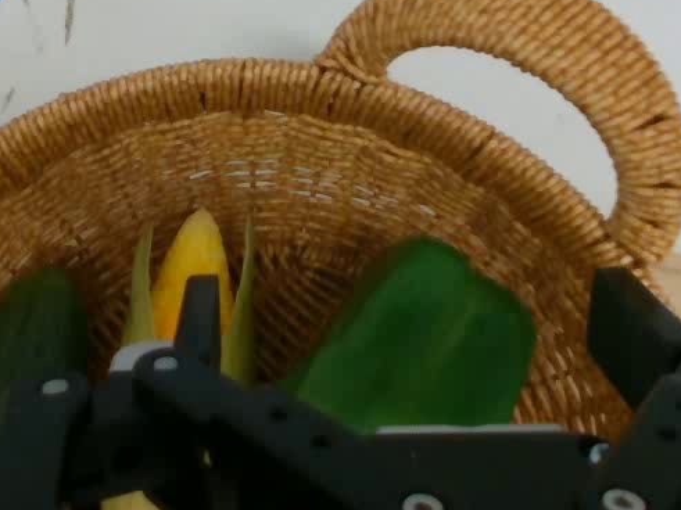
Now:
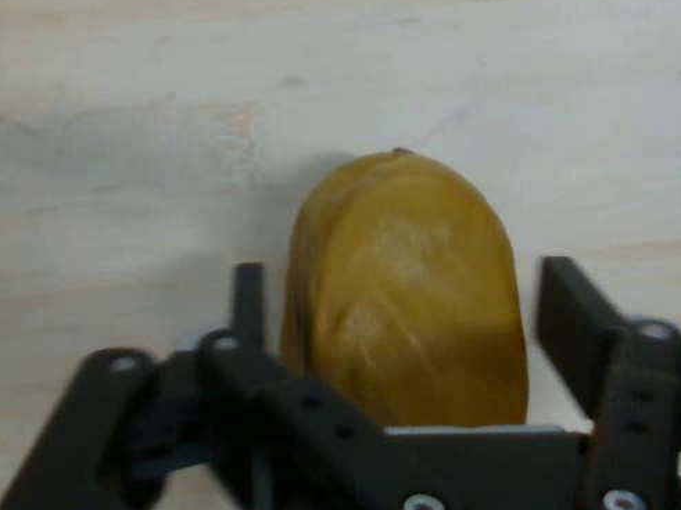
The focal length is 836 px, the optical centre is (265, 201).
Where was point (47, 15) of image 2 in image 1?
out of view
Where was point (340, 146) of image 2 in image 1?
out of view
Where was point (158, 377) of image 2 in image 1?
on the gripper
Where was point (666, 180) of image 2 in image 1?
out of view
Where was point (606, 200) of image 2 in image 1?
out of view
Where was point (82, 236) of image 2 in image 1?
out of view
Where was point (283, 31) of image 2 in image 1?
out of view
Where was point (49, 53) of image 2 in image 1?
out of view
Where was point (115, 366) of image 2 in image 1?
on the gripper
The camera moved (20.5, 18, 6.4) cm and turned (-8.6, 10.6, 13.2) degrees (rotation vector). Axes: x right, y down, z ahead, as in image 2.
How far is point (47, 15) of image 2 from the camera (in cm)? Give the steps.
In image 1: out of view, so can't triangulate
Depth by eye ≈ 23.8 cm
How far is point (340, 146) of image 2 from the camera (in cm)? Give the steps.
In image 1: out of view, so can't triangulate
Depth by eye ≈ 23.8 cm
